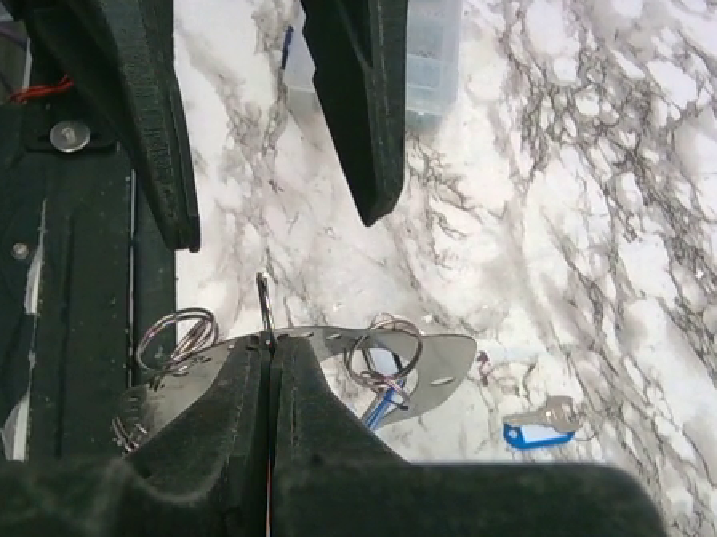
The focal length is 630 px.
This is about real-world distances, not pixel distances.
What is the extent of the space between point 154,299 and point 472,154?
281 mm

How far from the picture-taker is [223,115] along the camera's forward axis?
506 millimetres

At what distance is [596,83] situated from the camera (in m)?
0.586

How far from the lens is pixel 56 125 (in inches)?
18.53

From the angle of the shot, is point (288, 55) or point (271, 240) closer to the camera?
point (271, 240)

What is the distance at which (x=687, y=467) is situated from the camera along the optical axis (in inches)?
17.08

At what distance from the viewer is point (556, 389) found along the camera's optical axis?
1.456 feet

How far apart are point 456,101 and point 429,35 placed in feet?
0.197

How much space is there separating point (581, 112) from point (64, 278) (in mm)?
449

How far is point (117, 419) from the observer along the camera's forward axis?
0.385 m

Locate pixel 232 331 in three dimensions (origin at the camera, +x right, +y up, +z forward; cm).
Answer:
(-8.7, -4.3, 42.6)

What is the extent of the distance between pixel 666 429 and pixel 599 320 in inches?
3.35

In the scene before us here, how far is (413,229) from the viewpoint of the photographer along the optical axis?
0.485m

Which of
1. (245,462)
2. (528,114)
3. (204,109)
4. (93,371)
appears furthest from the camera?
(528,114)

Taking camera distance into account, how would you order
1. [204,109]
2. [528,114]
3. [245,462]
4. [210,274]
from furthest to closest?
1. [528,114]
2. [204,109]
3. [210,274]
4. [245,462]

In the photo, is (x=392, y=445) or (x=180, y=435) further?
(x=392, y=445)

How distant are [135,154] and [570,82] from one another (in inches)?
21.06

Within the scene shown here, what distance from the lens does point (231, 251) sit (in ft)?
1.483

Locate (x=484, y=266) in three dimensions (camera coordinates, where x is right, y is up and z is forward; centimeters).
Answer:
(9.3, 0.2, 48.0)

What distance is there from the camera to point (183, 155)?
0.124 m

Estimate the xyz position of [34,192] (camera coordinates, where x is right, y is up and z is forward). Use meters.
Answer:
(-0.241, 0.057, 0.447)

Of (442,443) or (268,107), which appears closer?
(442,443)

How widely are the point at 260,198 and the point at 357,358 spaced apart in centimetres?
14.5
